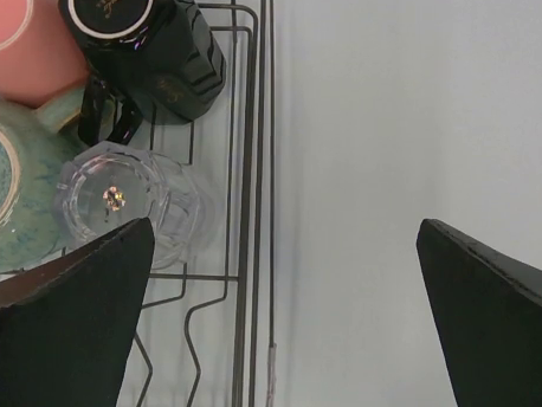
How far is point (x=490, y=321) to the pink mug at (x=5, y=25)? 10.8 in
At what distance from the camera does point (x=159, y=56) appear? 10.0 in
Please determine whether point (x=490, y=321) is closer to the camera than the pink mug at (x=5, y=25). Yes
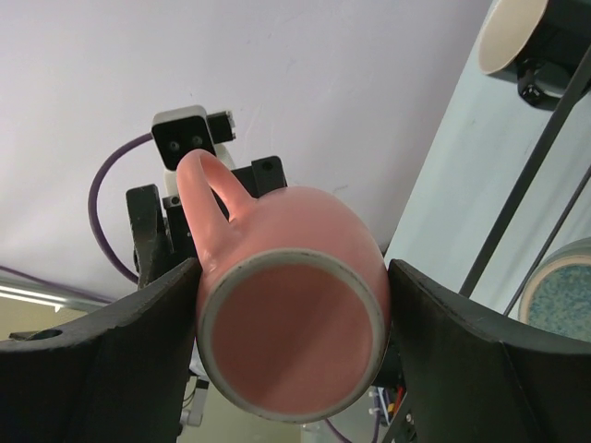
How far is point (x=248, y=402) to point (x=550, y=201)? 14.5 in
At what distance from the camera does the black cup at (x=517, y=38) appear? 11.5 in
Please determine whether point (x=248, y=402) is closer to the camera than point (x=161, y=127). Yes
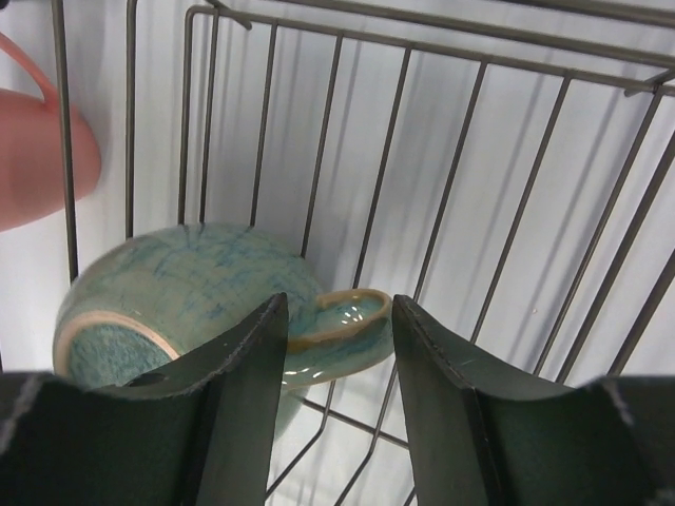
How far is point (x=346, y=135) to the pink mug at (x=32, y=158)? 6.6 in
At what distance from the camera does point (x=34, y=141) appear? 8.6 in
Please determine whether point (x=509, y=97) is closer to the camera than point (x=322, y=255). Yes
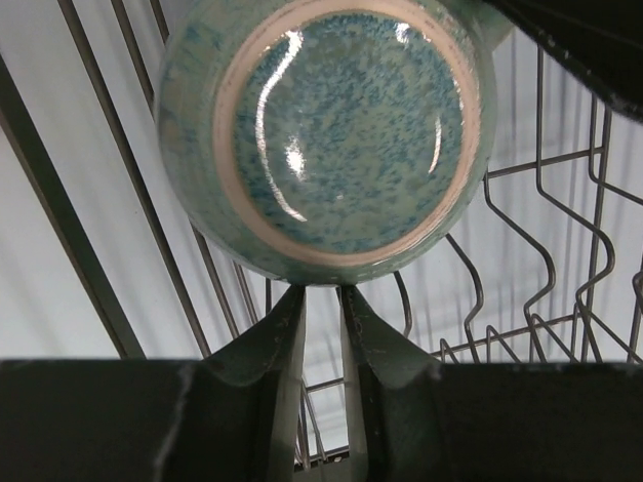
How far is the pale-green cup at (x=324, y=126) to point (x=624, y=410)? 3.3 in
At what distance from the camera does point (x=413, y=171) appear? 4.3 in
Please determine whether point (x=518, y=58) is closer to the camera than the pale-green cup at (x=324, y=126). No
